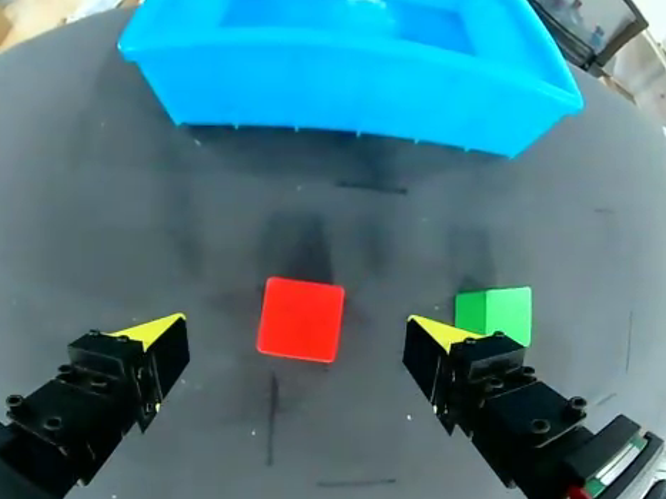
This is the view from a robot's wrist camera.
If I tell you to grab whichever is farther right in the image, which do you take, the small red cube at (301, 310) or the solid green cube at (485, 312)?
The solid green cube.

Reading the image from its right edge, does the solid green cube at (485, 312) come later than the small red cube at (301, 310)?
No.

